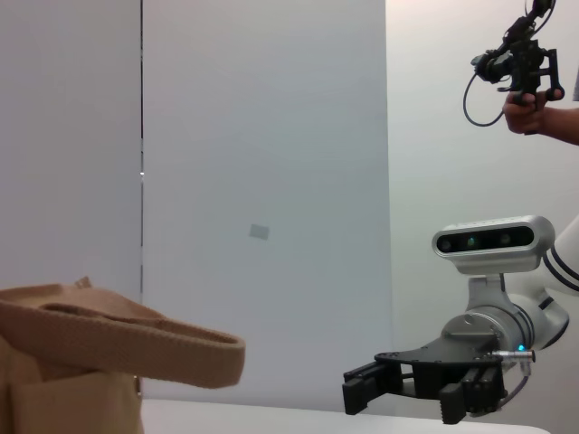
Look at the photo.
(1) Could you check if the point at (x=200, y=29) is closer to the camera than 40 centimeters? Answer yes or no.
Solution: No.
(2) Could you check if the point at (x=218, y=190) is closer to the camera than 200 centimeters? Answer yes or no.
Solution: Yes.
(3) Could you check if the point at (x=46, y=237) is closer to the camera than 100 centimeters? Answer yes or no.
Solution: Yes.
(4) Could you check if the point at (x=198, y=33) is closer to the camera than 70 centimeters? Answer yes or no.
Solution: No.
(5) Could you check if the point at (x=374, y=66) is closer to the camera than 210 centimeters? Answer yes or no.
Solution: Yes.
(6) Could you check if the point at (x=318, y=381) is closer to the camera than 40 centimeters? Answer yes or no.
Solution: No.
